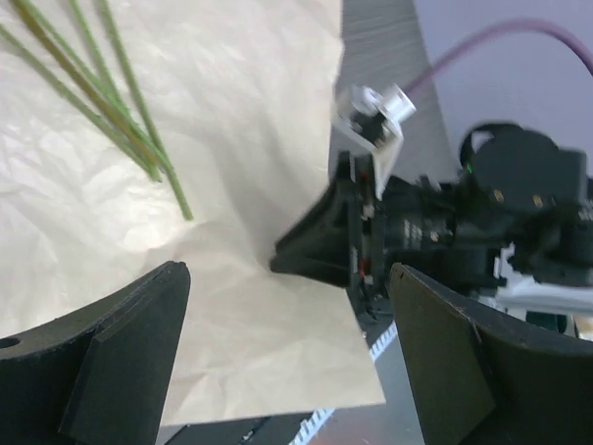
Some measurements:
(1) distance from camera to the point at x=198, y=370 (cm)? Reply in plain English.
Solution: The point at x=198, y=370 is at a depth of 35.2 centimeters.
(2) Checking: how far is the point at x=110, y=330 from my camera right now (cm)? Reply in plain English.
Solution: The z-distance from the camera to the point at x=110, y=330 is 8.5 centimeters.
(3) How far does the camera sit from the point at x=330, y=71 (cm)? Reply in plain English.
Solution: The depth of the point at x=330, y=71 is 49.4 centimeters.
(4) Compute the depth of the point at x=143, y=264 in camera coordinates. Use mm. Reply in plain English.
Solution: From where the picture was taken, the point at x=143, y=264 is about 323 millimeters away.
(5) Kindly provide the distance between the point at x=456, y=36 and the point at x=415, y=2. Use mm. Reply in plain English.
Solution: The distance of the point at x=456, y=36 from the point at x=415, y=2 is about 92 millimeters.
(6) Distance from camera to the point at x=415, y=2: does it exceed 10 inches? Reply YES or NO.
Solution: YES.
